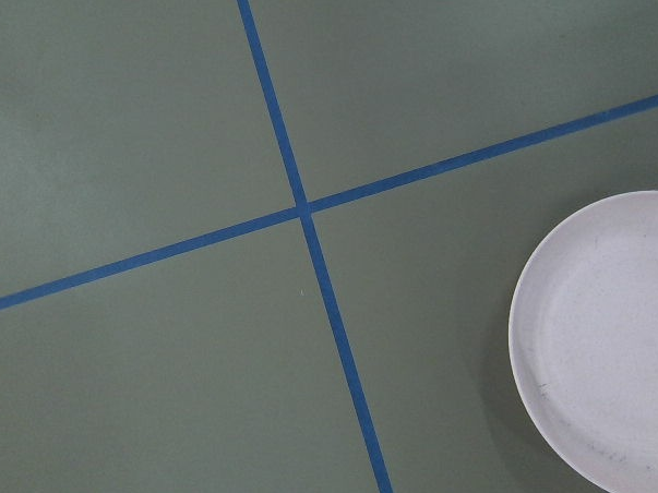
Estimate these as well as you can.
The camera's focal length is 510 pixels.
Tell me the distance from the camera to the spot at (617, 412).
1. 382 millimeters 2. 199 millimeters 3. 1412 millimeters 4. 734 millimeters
1
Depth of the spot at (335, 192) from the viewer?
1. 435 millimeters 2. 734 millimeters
1
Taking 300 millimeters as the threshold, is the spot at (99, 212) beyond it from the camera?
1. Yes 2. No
1
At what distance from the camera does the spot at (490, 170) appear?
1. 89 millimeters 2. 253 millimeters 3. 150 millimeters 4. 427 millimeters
4
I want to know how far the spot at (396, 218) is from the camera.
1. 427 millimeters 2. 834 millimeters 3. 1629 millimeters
1
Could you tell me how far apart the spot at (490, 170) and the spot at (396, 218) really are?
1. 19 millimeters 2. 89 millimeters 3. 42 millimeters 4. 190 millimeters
2
